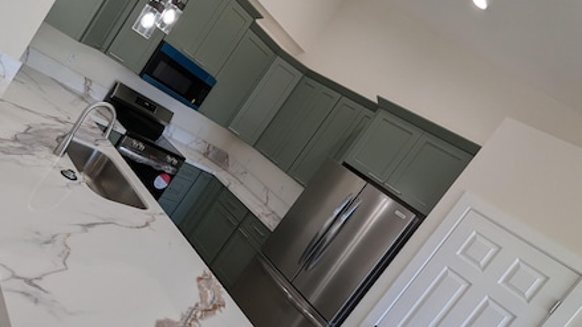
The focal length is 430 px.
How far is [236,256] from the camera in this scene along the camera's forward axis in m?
3.87

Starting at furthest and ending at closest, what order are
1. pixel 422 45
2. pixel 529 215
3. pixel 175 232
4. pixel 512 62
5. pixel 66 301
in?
1. pixel 422 45
2. pixel 512 62
3. pixel 529 215
4. pixel 175 232
5. pixel 66 301

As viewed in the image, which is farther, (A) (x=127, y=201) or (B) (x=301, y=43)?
(B) (x=301, y=43)

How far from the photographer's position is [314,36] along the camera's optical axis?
4680 mm

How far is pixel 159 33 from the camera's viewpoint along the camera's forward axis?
3.29 metres

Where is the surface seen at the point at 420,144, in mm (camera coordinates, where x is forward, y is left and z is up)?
(3278, -942, 136)

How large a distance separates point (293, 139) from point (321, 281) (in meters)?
1.53

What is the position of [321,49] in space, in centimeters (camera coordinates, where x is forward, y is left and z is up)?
(465, -31, 121)

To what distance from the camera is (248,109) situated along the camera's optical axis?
4290mm

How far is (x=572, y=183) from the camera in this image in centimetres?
258

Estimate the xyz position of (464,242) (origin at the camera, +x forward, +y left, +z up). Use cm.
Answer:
(279, -107, -49)

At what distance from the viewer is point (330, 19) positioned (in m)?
4.67

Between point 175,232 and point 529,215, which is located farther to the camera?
point 529,215

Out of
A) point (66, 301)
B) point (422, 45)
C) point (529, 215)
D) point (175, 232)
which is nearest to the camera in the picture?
point (66, 301)

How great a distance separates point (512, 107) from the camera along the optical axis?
338 centimetres

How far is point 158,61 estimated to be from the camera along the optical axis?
3.43 m

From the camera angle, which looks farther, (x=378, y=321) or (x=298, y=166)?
(x=298, y=166)

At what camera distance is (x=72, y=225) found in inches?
54.8

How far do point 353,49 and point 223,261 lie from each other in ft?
8.02

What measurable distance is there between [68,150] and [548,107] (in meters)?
3.15

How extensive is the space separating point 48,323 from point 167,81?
285cm

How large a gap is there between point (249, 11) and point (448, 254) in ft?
8.38

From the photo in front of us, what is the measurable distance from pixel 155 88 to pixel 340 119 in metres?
1.71
